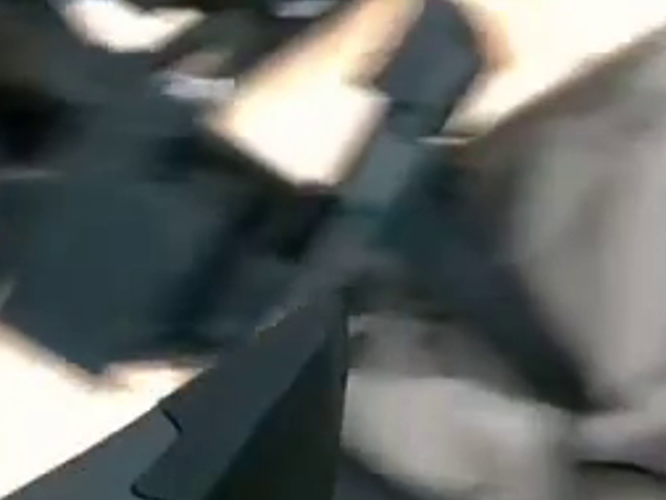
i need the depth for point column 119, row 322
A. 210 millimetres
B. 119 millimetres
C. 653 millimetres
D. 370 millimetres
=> A
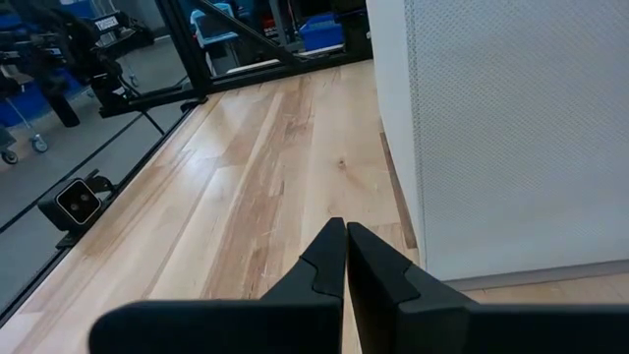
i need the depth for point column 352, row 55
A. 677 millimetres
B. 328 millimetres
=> A
